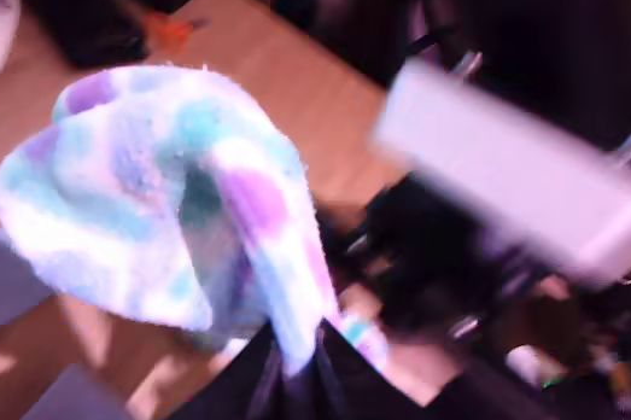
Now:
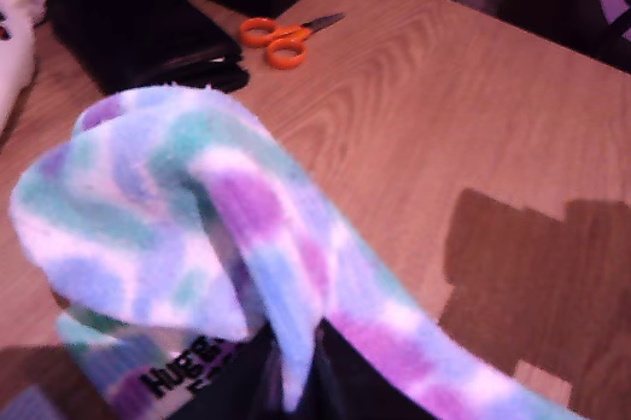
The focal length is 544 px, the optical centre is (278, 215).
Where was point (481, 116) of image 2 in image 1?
[286, 100]
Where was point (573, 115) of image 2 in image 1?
[337, 107]
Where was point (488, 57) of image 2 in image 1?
[297, 64]
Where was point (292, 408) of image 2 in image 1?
moved
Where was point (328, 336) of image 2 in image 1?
on the gripper
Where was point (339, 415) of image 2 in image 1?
on the gripper
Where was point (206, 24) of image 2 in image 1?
[126, 16]
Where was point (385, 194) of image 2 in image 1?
hidden
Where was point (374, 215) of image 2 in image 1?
hidden
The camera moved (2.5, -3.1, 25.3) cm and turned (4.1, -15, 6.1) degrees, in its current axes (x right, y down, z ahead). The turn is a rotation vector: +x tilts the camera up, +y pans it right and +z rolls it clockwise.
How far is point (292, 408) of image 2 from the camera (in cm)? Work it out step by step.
Same point in image 1: it moved, so can't triangulate
Depth ~ 10.8 cm
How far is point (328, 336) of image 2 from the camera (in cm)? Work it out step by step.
Same point in image 1: it moves with the camera, so can't triangulate
Depth ~ 11.7 cm
